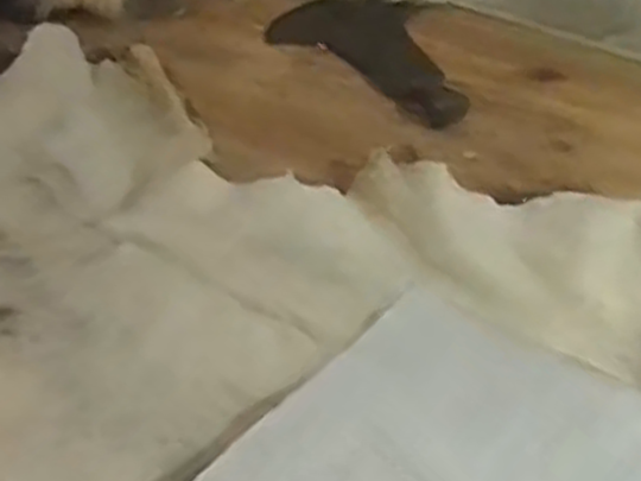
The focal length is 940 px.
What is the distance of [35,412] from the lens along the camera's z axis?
43.7cm

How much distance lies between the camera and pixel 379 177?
546 mm

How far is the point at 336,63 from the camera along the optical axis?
651 millimetres

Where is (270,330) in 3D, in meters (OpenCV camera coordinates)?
(-0.025, 0.045, 0.472)

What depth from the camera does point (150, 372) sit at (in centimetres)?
45.7

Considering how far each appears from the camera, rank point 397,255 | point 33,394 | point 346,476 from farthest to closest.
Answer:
point 397,255
point 33,394
point 346,476

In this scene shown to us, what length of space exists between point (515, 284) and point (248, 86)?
243 millimetres

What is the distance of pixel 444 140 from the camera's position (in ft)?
1.943

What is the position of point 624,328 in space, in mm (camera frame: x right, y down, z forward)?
(157, 45, 469)

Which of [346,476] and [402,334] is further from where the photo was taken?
[402,334]

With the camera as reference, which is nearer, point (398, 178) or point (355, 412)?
point (355, 412)

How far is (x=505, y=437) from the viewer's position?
1.365 feet

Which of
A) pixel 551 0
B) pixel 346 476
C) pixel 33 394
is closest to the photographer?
pixel 346 476

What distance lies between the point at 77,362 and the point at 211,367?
0.062m

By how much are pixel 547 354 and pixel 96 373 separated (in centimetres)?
21.7

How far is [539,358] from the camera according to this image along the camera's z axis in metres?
0.454

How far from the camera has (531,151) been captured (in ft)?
1.914

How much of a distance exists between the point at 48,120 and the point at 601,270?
1.114 feet

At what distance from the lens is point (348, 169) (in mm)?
578

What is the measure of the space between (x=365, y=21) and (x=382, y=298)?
28.2 centimetres

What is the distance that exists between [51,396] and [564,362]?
242 millimetres

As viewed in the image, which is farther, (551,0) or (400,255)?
(551,0)

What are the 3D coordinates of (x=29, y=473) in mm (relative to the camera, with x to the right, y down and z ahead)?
(-124, 100, 418)
